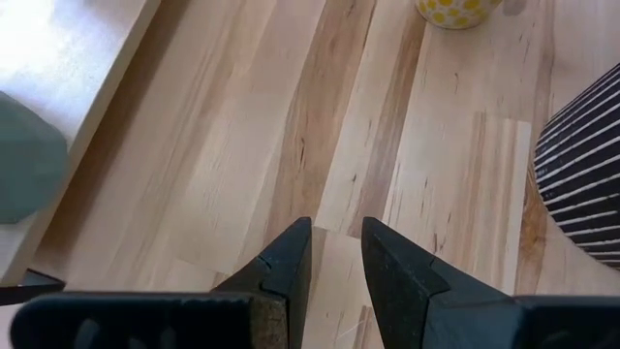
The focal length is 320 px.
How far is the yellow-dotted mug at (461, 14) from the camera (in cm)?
22.9
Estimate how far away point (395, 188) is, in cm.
22.1
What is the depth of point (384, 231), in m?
0.092
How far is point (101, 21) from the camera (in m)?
0.230
